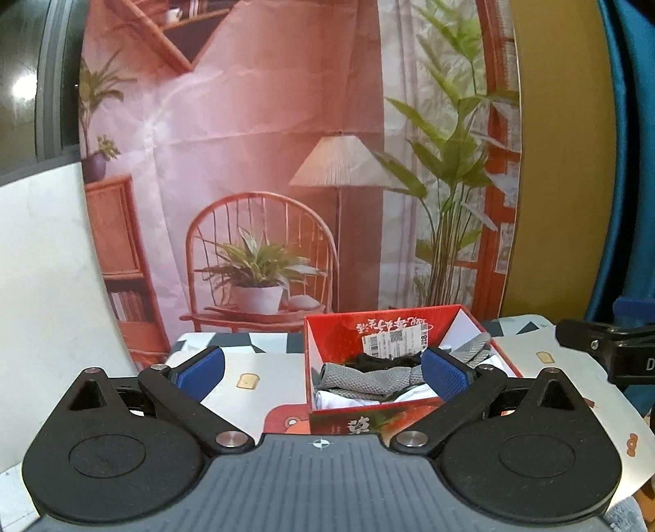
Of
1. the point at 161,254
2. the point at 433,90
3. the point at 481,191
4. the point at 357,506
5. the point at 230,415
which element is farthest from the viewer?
the point at 161,254

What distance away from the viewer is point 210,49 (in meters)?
0.555

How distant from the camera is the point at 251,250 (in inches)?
30.32

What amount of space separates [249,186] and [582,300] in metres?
0.976

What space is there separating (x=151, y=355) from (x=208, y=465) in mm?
1047

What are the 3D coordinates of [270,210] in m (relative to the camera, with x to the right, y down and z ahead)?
(-0.126, -0.160, 0.728)

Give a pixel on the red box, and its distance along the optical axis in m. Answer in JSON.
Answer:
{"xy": [336, 340], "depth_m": 0.559}

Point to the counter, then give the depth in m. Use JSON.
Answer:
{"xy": [262, 379], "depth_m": 0.570}

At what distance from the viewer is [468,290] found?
0.806 meters

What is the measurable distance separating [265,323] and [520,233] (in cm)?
77.7

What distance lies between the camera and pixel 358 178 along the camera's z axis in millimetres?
697

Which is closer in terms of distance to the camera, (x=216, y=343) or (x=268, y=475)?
(x=268, y=475)

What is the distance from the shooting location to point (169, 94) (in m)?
0.598

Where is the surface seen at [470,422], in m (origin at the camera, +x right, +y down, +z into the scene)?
(0.038, 0.038, 0.066)

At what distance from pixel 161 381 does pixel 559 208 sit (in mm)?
908

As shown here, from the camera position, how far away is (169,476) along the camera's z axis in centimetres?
4.4

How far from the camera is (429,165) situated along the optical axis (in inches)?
26.78

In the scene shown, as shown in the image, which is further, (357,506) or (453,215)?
(453,215)

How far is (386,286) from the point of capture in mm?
817
